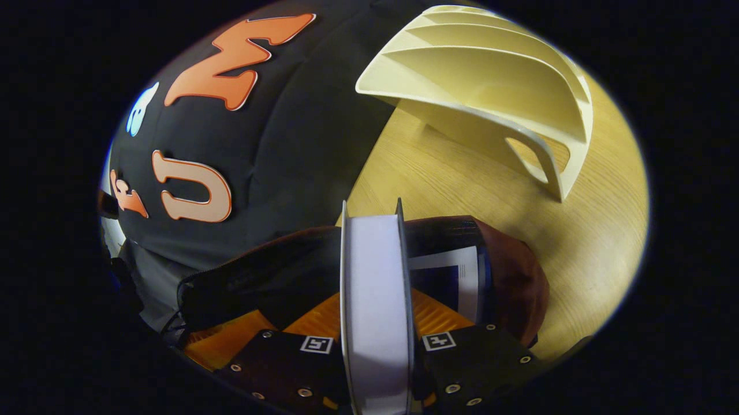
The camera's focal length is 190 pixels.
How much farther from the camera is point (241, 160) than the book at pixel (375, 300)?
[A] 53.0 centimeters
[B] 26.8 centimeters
[B]
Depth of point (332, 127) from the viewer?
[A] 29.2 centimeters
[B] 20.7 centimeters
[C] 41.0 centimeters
[C]
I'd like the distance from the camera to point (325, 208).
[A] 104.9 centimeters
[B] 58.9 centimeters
[B]
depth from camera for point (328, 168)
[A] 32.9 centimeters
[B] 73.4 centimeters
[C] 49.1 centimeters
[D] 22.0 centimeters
[C]
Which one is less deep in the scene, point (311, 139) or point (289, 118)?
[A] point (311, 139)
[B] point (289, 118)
[B]
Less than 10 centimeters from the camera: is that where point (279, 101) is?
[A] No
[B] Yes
[A]
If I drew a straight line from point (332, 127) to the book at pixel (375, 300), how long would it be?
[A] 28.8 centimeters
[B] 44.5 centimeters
[B]
